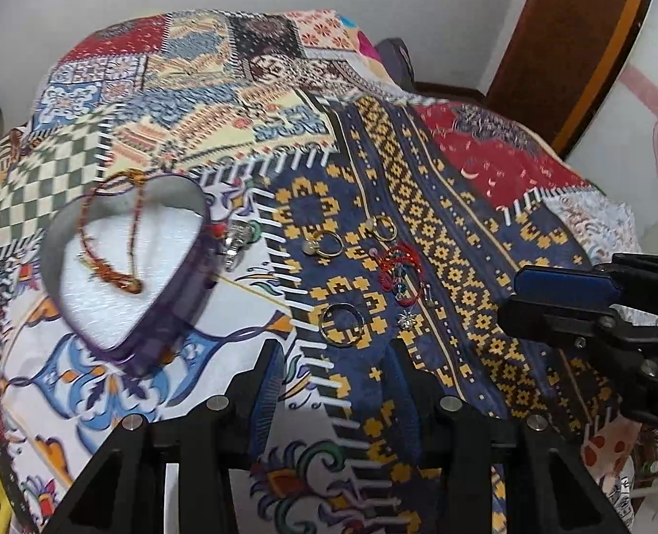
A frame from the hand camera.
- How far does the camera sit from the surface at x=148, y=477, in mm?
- The z-distance from the camera to the surface at x=148, y=477 is 49 mm.
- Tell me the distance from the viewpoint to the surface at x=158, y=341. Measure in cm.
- The surface at x=158, y=341 is at a depth of 11 cm.
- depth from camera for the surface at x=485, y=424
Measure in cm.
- The range from the camera to the surface at x=485, y=424 is 6 cm.
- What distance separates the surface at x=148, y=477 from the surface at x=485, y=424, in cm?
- The Euclidean distance from the surface at x=148, y=477 to the surface at x=485, y=424 measures 9 cm.
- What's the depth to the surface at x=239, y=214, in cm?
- The z-distance from the camera to the surface at x=239, y=214 is 17 cm.
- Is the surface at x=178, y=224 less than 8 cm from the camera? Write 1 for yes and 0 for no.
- 0
